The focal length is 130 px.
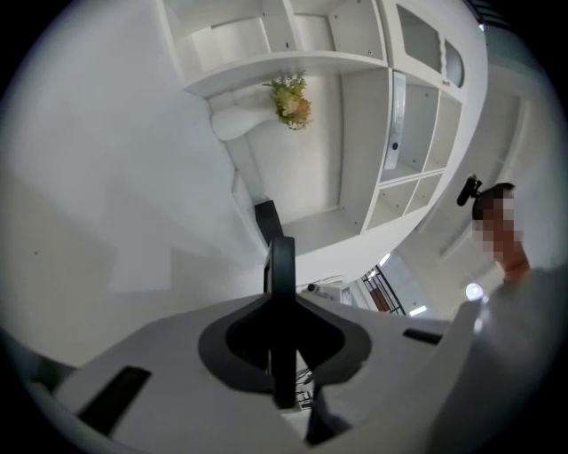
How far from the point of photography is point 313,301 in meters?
0.090

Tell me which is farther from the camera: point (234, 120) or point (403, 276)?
point (403, 276)

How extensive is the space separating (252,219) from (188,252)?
38.6 centimetres

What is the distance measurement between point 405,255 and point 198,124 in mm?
6326

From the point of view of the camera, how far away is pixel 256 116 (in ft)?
1.092

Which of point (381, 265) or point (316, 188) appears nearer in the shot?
point (316, 188)

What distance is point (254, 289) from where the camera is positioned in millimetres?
327

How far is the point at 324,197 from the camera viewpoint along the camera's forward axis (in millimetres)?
748

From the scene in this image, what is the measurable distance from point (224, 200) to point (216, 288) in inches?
8.33

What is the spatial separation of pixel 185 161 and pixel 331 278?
6.565 ft

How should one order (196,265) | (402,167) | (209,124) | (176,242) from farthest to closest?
1. (402,167)
2. (209,124)
3. (196,265)
4. (176,242)

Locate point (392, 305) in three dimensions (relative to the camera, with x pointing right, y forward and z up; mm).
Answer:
(3605, 3327, -2634)

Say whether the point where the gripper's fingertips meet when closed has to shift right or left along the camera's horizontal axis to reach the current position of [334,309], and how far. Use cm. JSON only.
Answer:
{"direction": "right", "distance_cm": 2.3}

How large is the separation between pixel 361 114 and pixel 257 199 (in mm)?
567

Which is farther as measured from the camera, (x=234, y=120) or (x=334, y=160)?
(x=334, y=160)

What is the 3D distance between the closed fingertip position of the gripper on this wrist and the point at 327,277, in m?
1.845

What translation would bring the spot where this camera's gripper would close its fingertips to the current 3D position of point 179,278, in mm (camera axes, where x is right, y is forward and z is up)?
(-114, 1, 0)

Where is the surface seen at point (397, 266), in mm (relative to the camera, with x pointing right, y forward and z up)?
(4357, 4142, -1553)

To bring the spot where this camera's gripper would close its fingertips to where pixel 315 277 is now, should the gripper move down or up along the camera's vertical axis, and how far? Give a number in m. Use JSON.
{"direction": "down", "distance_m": 0.565}

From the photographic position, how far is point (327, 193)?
0.734 m

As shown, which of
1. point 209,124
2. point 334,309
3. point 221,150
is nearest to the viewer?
point 334,309

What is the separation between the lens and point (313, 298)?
0.095 metres

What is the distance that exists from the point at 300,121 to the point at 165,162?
0.383 m

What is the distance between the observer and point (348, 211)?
0.717m

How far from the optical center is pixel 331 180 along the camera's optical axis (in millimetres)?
679

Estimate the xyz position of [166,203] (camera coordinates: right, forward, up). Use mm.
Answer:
(-130, 119, 25)

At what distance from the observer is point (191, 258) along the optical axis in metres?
0.140
